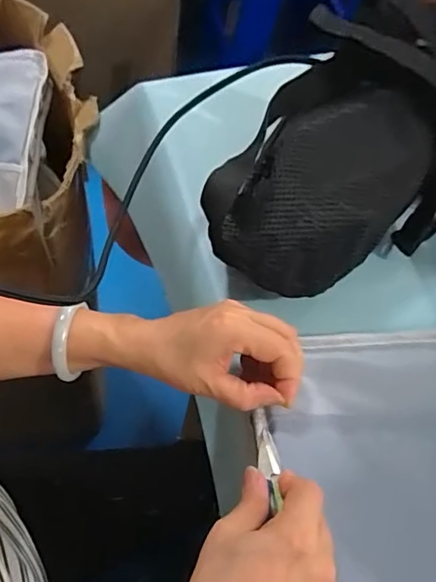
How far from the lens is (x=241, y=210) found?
1.293 ft

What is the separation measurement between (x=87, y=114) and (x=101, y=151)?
0.142 feet

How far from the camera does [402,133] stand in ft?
1.472

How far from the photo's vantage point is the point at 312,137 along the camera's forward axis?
1.391ft

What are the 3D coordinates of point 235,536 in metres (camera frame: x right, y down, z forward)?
(0.011, 0.145, 0.255)

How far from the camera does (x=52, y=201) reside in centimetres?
53.2

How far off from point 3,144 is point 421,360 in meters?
0.546

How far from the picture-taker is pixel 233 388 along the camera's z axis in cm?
33.9

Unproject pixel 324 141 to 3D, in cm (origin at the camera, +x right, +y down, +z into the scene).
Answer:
(7.5, -10.0, 42.7)

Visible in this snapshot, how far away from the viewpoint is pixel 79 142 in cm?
61.1

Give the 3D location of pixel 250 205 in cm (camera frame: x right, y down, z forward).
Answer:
(2.0, -5.3, 39.6)

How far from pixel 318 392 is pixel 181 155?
0.989 ft

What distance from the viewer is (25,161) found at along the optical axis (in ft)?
2.093

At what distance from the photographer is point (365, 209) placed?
1.400ft

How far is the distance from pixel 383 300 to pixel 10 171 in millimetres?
458

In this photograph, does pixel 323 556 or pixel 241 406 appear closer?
pixel 323 556

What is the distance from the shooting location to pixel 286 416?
0.360 m

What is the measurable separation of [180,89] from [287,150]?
0.731 ft

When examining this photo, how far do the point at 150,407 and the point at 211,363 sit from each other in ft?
2.189
